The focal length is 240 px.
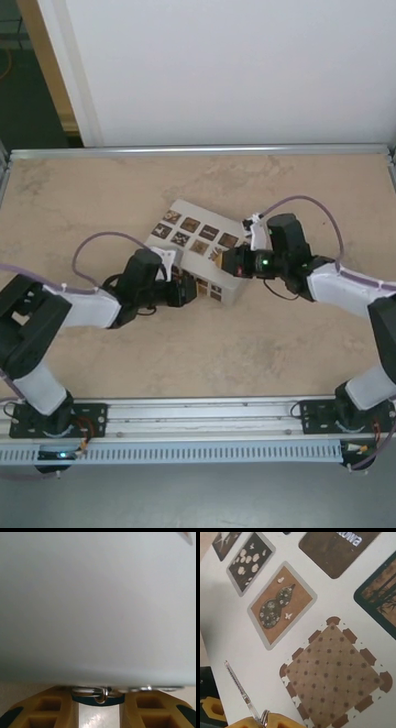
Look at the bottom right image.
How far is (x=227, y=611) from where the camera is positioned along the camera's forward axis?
179 millimetres

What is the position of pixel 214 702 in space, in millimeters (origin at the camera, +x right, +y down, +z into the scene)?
(-59, 51, 162)

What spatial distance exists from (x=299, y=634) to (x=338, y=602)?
2.5 cm

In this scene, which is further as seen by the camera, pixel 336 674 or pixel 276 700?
pixel 276 700

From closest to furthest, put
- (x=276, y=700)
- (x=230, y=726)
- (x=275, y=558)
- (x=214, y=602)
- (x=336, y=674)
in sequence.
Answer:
(x=230, y=726), (x=336, y=674), (x=276, y=700), (x=275, y=558), (x=214, y=602)

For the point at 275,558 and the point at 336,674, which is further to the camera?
the point at 275,558

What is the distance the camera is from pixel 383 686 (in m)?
0.09

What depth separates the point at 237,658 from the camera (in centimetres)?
15.8

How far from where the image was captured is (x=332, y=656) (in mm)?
109

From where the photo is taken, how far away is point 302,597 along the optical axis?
0.13m

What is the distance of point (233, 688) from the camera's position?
0.15m

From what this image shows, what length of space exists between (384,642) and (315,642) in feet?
0.11

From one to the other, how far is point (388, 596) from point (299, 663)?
0.05 m

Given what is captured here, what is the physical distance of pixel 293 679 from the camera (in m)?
0.12

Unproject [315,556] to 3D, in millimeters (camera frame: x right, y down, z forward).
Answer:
(9, -39, 133)

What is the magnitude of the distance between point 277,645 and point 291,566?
0.154 feet

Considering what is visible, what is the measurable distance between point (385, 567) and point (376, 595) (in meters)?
0.01

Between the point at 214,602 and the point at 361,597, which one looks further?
the point at 214,602

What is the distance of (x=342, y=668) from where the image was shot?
0.10 meters

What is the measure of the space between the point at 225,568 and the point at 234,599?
0.04 meters

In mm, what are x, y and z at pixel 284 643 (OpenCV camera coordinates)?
(-8, 7, 133)

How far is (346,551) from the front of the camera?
120 mm

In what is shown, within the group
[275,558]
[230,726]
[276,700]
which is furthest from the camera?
[275,558]
